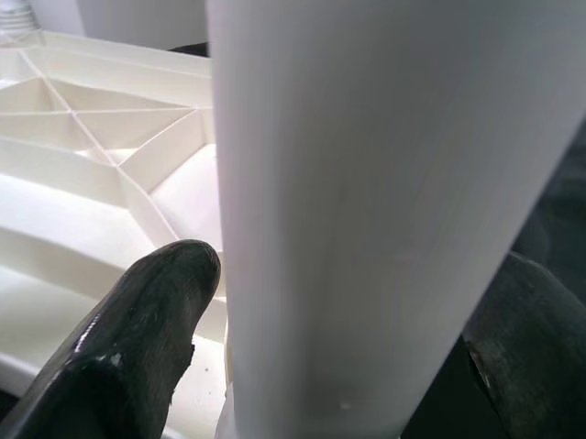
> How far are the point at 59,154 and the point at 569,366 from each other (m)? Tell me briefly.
Looks like 0.237 m.
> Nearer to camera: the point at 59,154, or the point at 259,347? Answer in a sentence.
The point at 259,347 is the nearer one.
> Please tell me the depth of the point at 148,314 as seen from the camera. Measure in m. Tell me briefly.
Somewhere near 0.064 m.
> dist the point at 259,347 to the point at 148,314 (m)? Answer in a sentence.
I'd say 0.020 m.
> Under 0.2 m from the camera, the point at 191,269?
Yes.
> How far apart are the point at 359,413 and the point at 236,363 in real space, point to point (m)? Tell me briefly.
Close to 0.027 m.
